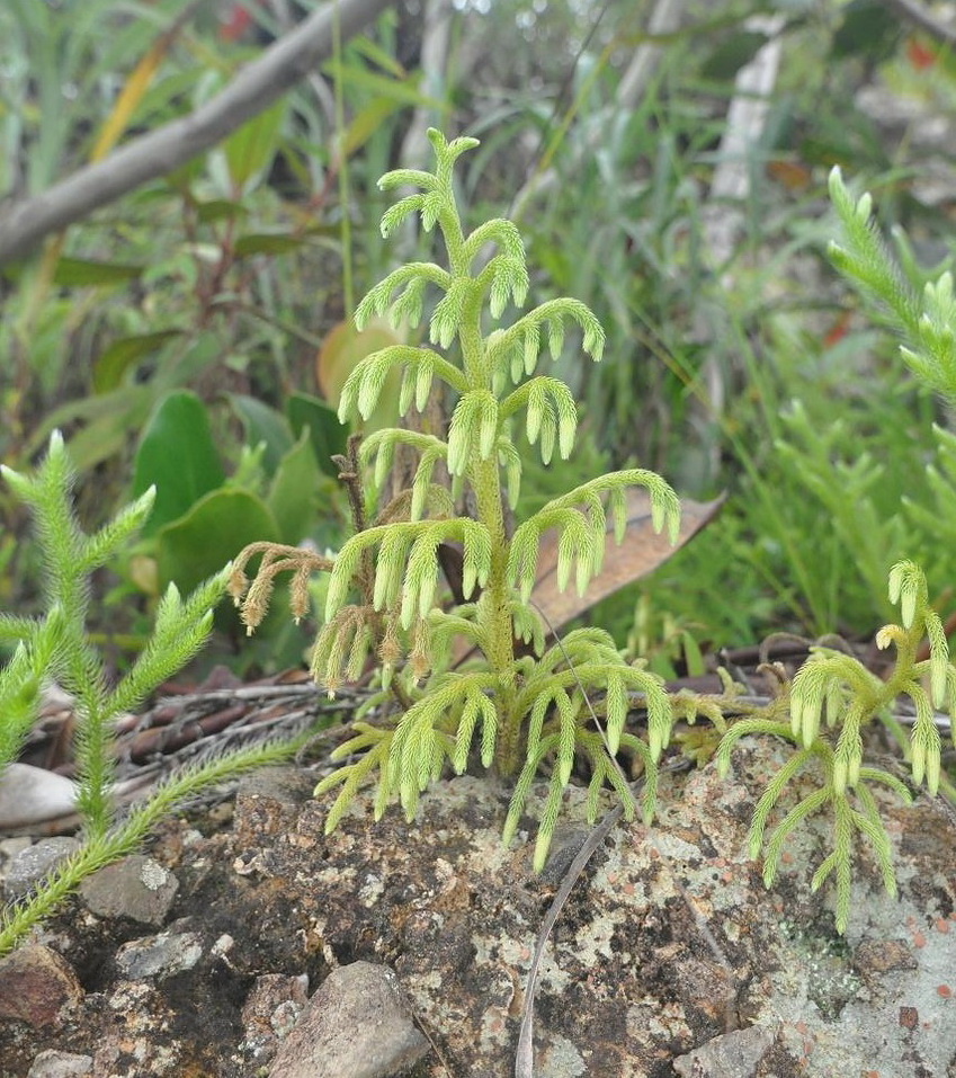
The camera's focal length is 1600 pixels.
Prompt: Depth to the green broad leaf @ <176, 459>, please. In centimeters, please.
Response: about 80.3 centimeters

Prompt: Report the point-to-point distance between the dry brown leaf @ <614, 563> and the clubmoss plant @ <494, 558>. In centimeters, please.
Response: about 15.8 centimeters

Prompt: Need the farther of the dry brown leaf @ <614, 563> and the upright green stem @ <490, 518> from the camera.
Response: the dry brown leaf

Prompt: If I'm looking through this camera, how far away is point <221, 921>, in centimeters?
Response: about 54.4 centimeters

